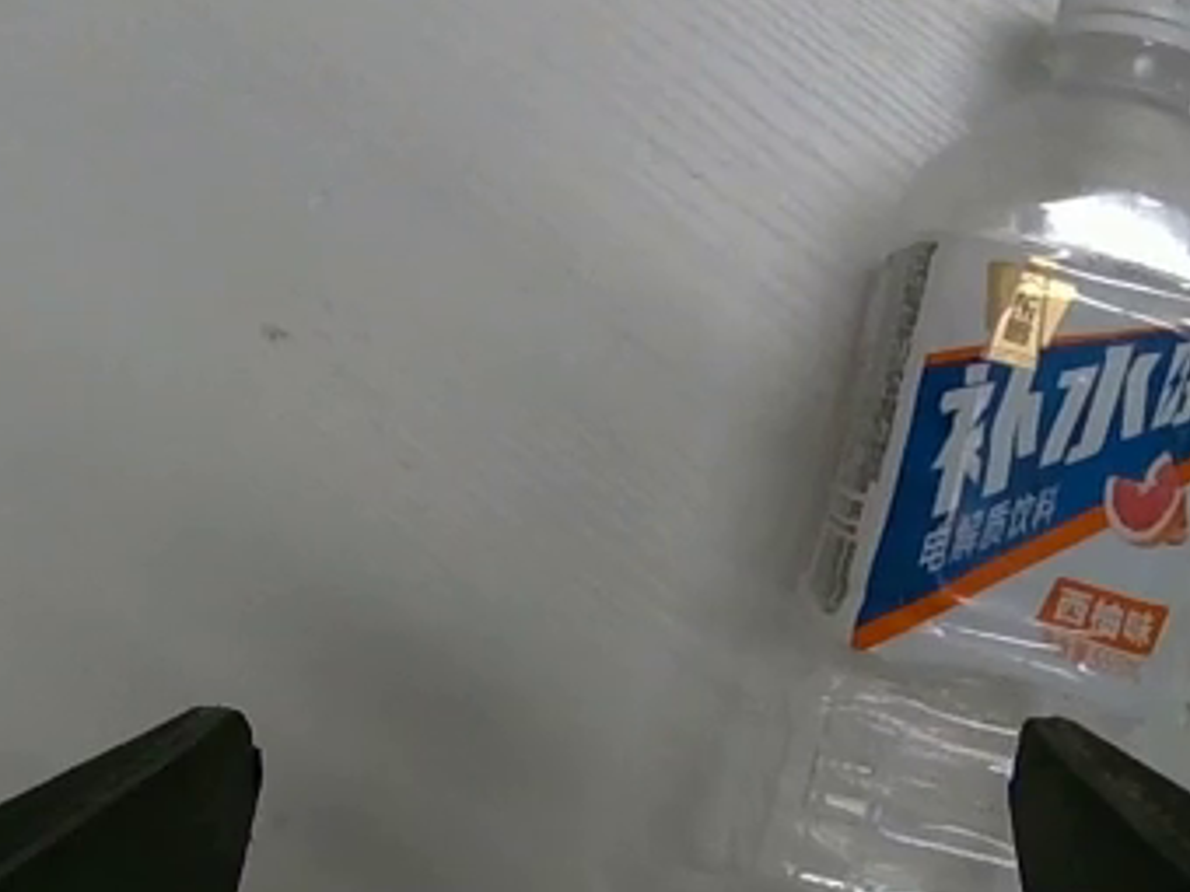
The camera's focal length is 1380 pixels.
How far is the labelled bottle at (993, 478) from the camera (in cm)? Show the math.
Physical size ≈ 5.9 cm
Edges: (849, 435), (1187, 538)
Size in the image = √((1187 - 849)² + (538 - 435)²) = 353 px
Distance from the camera = focal length · physical size / size in the image = 1380 · 5.9 / 353 = 23.1 cm
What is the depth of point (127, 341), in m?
0.28
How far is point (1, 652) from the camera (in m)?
0.29
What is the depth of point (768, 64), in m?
0.27
